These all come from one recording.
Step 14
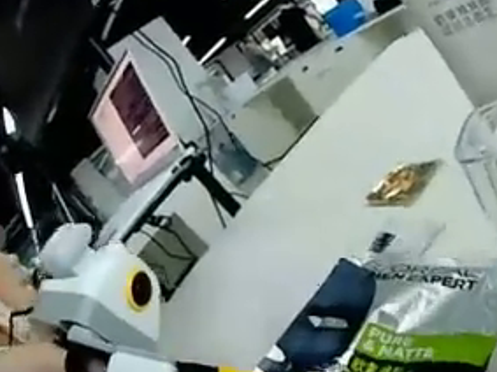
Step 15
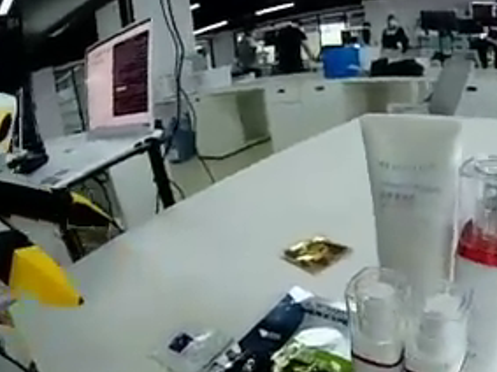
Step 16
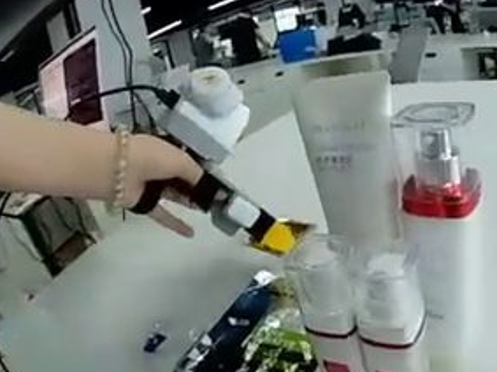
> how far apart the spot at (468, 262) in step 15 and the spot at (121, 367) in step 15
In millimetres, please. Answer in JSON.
{"value_mm": 318}
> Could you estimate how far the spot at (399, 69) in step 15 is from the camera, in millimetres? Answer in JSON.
{"value_mm": 2502}
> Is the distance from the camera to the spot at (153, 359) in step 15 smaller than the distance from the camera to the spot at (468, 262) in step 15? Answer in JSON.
{"value": false}
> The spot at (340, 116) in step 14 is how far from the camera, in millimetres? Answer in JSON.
{"value_mm": 714}
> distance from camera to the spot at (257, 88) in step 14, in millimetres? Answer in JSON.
{"value_mm": 3731}
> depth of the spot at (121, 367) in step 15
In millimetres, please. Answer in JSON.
{"value_mm": 319}
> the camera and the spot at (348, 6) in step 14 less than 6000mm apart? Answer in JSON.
{"value": true}
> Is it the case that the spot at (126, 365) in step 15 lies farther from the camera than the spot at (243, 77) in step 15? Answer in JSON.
{"value": false}
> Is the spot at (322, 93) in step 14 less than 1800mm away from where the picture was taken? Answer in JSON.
{"value": false}
